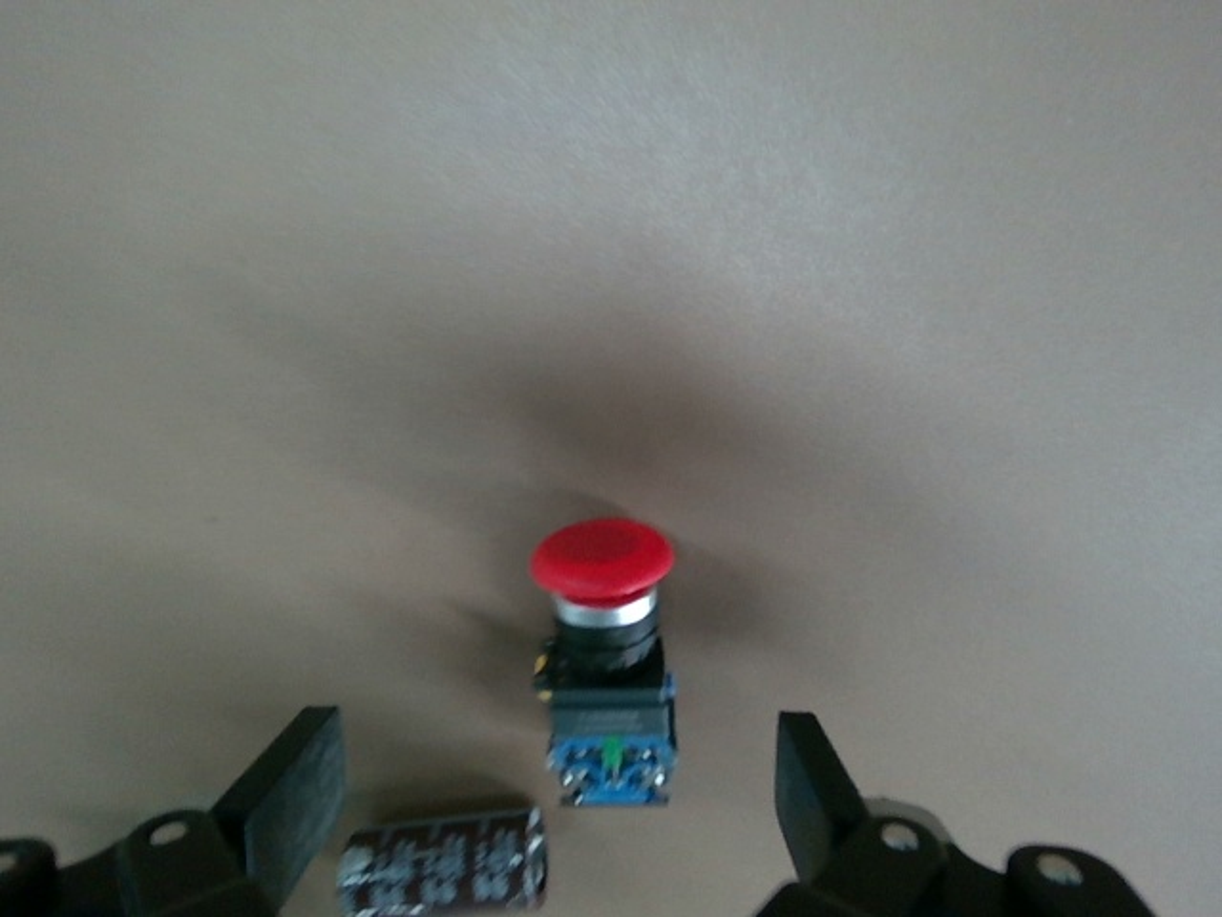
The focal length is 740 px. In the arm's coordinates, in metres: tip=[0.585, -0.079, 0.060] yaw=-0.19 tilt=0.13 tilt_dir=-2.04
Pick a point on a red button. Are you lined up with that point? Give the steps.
Red button: at (602, 572)
Going straight down, the gripper lands at: (579, 648)
Error right in the picture: about 0.006 m
Error up in the picture: about 0.022 m
Picture right, in the arm's axes = (cos(yaw), sin(yaw)) = (cos(-0.19), sin(-0.19)) = (0.982, -0.189)
Picture up, in the arm's axes = (-sin(yaw), cos(yaw)) = (0.189, 0.982)
Move = error right * picture right + error up * picture up = 0.006 * (0.982, -0.189) + 0.022 * (0.189, 0.982) = (0.010, 0.020) m
Goal = tip + move = (0.585, -0.079) + (0.010, 0.020) = (0.595, -0.059) m
Distance to move = sqrt(0.010^2 + 0.020^2) = 0.022 m
Lined up (within 0.02 m)? 0.022 >= 0.02, so no
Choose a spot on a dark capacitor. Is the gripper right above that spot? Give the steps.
Dark capacitor: at (442, 872)
Going straight down, the gripper lands at: (579, 648)
Error right in the picture: about -0.046 m
Error up in the picture: about -0.080 m
Picture right, in the arm's axes = (cos(yaw), sin(yaw)) = (cos(-0.19), sin(-0.19)) = (0.982, -0.189)
Picture up, in the arm's axes = (-sin(yaw), cos(yaw)) = (0.189, 0.982)
Move = error right * picture right + error up * picture up = -0.046 * (0.982, -0.189) + (-0.080) * (0.189, 0.982) = (-0.060, -0.070) m
Goal = tip + move = (0.585, -0.079) + (-0.060, -0.070) = (0.525, -0.149) m
Distance to move = sqrt((-0.060)^2 + (-0.070)^2) = 0.092 m
Lined up (within 0.02 m)? 0.092 >= 0.02, so no
